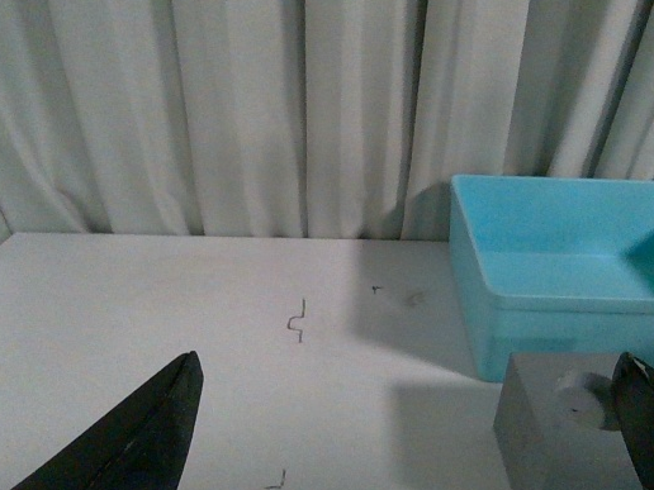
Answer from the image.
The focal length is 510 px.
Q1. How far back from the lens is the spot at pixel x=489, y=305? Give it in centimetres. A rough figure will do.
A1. 39

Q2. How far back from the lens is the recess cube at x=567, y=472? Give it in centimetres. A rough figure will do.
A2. 28

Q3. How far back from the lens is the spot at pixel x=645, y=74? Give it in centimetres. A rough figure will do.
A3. 52

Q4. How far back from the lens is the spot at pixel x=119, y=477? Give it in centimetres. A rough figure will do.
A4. 7

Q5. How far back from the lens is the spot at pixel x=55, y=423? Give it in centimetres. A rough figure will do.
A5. 41

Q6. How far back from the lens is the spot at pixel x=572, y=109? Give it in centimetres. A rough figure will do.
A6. 55

